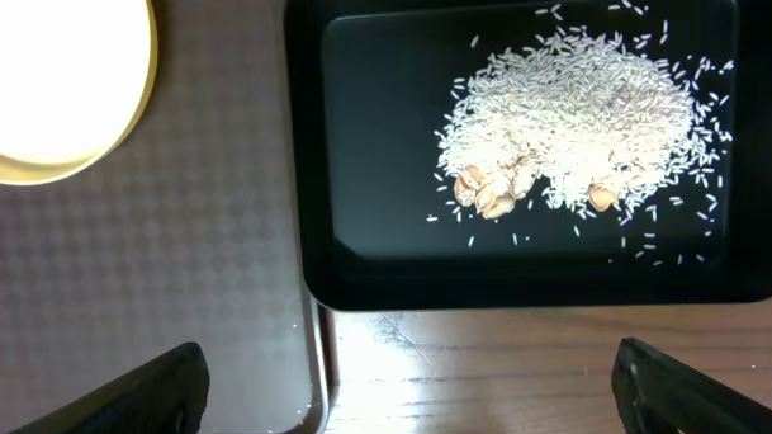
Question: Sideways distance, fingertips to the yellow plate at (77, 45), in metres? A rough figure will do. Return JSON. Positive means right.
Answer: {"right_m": -0.21}

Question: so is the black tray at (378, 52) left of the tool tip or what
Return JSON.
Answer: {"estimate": true}

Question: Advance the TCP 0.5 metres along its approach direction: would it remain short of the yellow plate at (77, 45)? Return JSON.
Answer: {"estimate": false}

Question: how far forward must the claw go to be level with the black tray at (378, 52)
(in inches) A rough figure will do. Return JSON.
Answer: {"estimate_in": 8}

